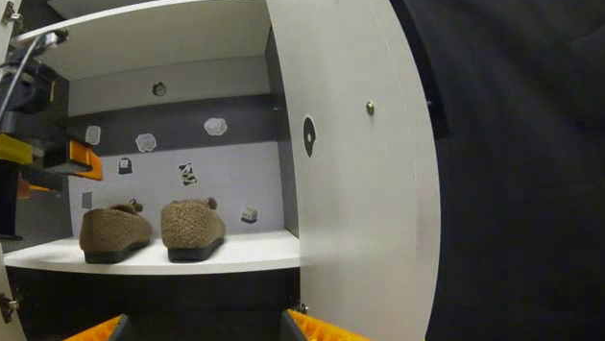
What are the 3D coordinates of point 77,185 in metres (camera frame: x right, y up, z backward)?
(-0.517, -0.042, -0.571)

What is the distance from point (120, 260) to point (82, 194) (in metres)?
0.358

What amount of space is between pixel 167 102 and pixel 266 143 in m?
0.253

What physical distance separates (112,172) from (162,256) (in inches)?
13.36

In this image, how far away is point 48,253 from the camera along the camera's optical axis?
1.180 feet

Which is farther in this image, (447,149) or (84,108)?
(447,149)

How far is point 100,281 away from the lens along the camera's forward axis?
0.514 metres

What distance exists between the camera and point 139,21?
40.5cm

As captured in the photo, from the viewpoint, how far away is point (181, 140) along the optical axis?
2.099 feet

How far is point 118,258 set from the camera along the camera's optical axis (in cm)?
34.0

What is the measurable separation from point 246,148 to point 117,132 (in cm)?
30.5

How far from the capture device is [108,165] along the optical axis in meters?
0.594

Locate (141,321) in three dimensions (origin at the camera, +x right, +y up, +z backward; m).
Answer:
(-0.288, -0.342, -0.470)

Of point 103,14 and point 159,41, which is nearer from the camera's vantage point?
point 103,14

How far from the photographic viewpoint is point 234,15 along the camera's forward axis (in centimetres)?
46.5

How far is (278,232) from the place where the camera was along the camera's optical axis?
608 mm

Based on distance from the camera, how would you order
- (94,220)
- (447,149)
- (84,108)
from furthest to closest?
(447,149) → (84,108) → (94,220)

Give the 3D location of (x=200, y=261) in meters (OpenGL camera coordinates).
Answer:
(-0.126, -0.135, -0.363)

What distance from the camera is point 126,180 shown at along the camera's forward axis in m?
0.604

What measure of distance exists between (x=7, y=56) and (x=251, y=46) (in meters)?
0.501

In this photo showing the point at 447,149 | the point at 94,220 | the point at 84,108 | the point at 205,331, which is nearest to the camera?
the point at 94,220

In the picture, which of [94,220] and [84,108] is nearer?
[94,220]

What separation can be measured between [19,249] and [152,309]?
1.029ft
